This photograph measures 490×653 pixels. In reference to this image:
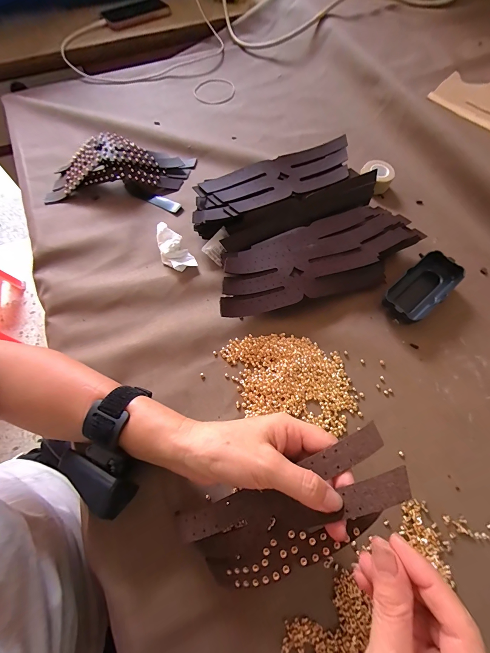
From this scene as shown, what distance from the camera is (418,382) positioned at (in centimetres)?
32.1

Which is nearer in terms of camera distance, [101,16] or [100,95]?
[100,95]

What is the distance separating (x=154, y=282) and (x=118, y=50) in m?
0.54

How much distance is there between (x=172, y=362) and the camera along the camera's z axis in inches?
12.51

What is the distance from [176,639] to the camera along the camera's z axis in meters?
0.23

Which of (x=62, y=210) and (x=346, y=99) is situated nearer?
(x=62, y=210)

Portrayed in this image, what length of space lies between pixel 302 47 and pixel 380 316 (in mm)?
570

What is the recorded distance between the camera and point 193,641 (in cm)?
22.4

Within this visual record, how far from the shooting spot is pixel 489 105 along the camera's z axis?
429mm

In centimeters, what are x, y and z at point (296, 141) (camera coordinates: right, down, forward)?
(8.9, -31.9, 48.2)

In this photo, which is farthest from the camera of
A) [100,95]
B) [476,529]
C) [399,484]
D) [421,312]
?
[100,95]

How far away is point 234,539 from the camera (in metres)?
0.22

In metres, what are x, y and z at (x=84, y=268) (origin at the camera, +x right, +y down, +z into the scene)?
(-0.208, -0.075, 0.363)

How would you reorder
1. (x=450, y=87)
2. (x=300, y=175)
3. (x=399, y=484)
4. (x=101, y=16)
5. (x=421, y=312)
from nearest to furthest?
(x=399, y=484)
(x=421, y=312)
(x=300, y=175)
(x=450, y=87)
(x=101, y=16)

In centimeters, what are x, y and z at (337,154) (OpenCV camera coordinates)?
(13.0, -24.1, 39.4)

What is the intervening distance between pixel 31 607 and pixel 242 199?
44.0 centimetres

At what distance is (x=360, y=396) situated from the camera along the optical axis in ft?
1.02

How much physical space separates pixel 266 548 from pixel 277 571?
0.02 m

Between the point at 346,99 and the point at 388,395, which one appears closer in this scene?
the point at 388,395

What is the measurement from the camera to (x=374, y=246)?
353mm

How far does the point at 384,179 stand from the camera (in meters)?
0.42

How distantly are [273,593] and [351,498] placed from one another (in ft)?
0.42
